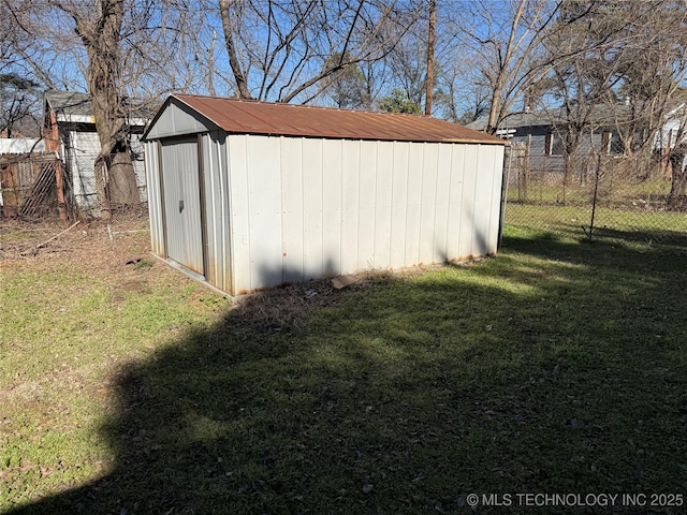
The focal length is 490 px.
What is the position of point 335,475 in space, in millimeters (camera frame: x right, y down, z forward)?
(-42, 1129, 2541)

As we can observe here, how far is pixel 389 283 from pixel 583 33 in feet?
29.9

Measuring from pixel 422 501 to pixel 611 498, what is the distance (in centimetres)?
90

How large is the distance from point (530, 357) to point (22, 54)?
13.0m

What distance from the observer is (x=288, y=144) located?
5.48 metres

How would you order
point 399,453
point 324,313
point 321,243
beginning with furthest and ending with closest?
point 321,243
point 324,313
point 399,453

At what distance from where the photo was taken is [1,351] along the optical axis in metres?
4.20

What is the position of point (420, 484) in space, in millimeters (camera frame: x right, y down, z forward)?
(384, 1135, 2459)

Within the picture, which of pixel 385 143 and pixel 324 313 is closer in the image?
pixel 324 313

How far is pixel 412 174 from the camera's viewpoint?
260 inches

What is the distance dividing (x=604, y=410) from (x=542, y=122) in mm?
24194

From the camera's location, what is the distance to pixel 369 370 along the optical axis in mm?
3779

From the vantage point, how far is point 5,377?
12.2 feet

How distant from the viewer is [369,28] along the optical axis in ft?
37.1

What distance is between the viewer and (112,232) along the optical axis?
9.97m

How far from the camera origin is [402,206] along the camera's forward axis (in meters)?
6.62

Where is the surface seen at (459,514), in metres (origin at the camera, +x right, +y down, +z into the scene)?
(0.54, 1.18, 2.26)

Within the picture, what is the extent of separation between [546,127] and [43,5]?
2277cm

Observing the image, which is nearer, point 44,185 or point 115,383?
point 115,383

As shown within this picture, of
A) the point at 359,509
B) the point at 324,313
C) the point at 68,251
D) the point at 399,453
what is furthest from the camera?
the point at 68,251

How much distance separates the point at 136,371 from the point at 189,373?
16.7 inches

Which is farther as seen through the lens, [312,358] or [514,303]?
[514,303]

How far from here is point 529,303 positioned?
17.7 feet
